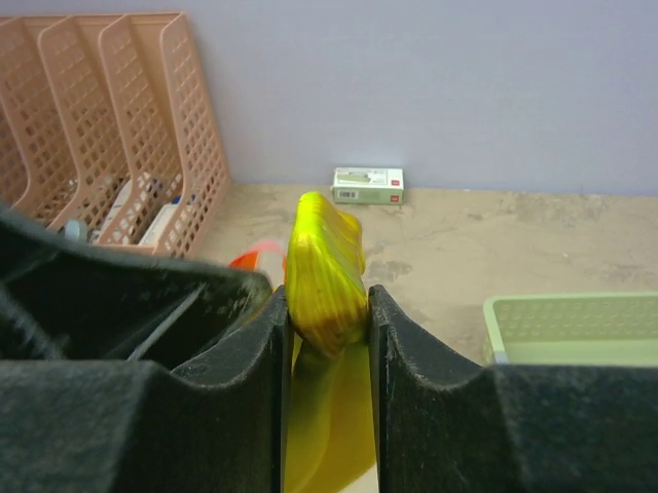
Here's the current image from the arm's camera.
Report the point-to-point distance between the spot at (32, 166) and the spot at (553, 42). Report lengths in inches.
~29.5 inches
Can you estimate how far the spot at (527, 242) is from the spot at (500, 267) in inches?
~2.7 inches
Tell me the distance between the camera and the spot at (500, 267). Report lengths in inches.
~21.8 inches
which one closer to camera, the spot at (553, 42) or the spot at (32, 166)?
the spot at (553, 42)
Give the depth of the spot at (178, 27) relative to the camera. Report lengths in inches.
~20.5 inches
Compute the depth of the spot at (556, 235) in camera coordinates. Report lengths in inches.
~23.3 inches
